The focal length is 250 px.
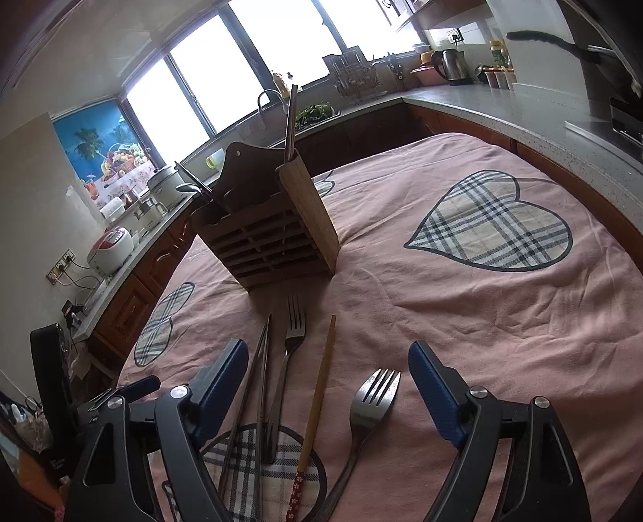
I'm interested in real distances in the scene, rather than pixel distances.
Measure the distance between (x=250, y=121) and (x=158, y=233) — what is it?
1.092 metres

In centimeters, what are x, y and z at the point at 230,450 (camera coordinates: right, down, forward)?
(-8.9, 16.2, 17.3)

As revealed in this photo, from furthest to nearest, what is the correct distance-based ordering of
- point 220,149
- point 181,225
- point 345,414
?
point 220,149, point 181,225, point 345,414

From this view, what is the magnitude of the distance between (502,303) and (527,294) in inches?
1.02

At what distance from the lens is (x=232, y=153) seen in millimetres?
268

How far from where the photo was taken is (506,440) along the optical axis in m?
0.095

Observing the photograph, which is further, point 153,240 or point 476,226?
point 153,240

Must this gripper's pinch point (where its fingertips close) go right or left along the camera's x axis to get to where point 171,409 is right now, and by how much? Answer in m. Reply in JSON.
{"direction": "left", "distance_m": 0.054}

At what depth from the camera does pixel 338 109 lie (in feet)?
4.685

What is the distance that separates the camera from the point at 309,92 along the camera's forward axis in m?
1.410

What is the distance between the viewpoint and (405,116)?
1.047 metres

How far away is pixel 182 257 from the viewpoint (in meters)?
1.272

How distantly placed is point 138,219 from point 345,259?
1.642 metres

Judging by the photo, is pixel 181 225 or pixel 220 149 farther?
pixel 220 149

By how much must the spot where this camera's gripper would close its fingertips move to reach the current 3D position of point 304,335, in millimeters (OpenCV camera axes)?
(-23, 24, 113)

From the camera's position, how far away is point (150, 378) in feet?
0.688

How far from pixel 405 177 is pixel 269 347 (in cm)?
34.4

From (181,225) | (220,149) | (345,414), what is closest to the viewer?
(345,414)

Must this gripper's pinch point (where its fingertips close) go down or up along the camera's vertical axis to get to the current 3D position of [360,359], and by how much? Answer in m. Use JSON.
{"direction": "down", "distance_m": 0.034}

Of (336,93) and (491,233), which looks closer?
(491,233)

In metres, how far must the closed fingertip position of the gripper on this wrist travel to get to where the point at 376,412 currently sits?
0.069

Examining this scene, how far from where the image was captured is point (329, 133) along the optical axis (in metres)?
1.159

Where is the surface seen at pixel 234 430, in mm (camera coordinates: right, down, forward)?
(-86, 144, 186)

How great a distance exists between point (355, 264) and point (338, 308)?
0.065m

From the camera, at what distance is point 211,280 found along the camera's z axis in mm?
431

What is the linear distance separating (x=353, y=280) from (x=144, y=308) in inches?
45.32

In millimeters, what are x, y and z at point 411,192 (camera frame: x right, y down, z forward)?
(129, -127, 348)
